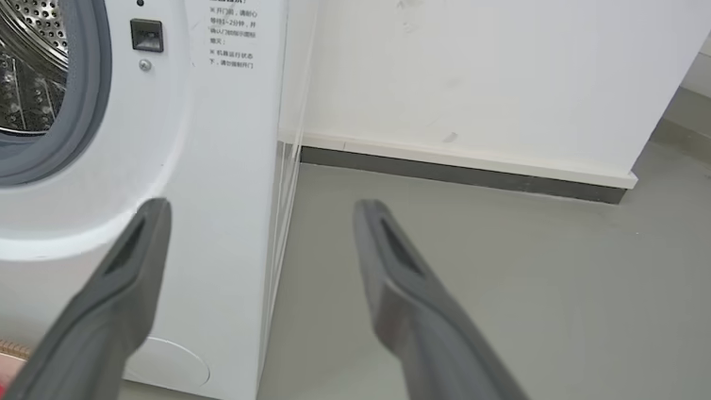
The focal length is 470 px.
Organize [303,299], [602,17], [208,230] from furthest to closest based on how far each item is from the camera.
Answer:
[602,17] → [303,299] → [208,230]

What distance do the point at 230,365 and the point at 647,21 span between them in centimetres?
86.4

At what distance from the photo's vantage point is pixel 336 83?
36.79 inches

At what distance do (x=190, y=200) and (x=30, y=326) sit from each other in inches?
12.65

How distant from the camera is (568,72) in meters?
0.919

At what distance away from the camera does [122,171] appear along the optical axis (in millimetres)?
374

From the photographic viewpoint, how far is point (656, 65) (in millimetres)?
914

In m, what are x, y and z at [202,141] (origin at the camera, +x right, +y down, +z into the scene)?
(-0.113, -0.044, 0.332)

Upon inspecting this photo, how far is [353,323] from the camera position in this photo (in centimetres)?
73.8

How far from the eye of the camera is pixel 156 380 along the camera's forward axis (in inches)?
21.77

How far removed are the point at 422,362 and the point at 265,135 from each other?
0.270 meters

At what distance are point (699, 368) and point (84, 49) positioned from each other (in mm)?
912

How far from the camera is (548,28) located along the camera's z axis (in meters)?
0.872

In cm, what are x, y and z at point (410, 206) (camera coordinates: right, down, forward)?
(10.5, 1.1, 98.2)

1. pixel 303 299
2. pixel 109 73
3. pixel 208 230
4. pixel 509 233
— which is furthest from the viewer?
pixel 509 233

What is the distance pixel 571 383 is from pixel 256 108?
63.3 centimetres

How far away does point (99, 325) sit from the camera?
0.071m

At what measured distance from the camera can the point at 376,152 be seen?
1014 mm

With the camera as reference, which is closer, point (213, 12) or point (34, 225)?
point (213, 12)

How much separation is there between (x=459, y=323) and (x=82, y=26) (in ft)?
1.078

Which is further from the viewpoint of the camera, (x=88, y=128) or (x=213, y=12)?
(x=88, y=128)

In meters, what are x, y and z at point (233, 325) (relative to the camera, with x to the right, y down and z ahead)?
(-0.126, 0.130, 0.472)

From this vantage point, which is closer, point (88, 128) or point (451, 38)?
point (88, 128)
